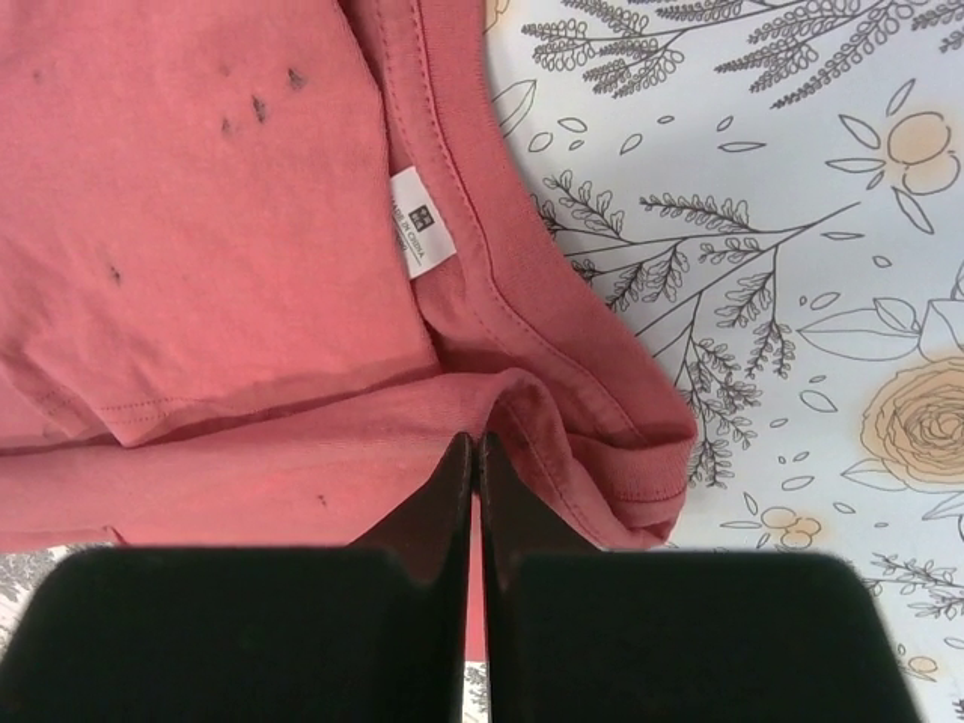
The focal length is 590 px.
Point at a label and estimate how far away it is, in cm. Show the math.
Pixel: (427, 241)
Endpoints: (391, 179), (435, 266)
Size in pixels = √((435 - 391)² + (266 - 179)²) = 97 px
Actual size ≈ 2.5 cm
Depth = focal length · actual size / size in pixels = 590 · 2.5 / 97 = 15.2 cm
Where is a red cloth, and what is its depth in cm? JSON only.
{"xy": [232, 372], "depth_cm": 20.7}
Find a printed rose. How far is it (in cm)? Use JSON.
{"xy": [915, 414], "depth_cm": 14.7}
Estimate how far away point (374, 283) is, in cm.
16.4
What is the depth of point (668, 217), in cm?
14.2
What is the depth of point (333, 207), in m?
0.159
